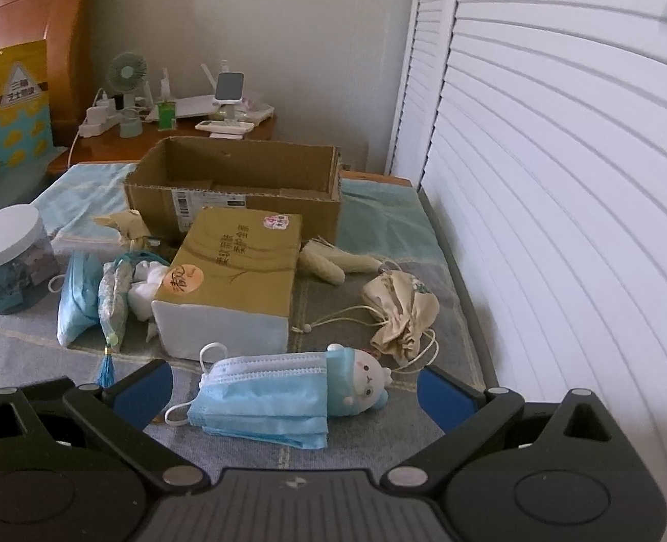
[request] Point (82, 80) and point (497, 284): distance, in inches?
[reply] roughly 42.2 inches
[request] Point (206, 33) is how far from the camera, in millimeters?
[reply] 870 millimeters.
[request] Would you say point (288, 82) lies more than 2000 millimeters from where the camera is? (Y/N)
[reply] N
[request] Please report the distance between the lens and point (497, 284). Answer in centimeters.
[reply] Roughly 33.3 centimeters.
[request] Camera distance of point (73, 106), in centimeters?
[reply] 76.3 centimeters or so.
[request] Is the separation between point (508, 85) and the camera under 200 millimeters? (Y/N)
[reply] N
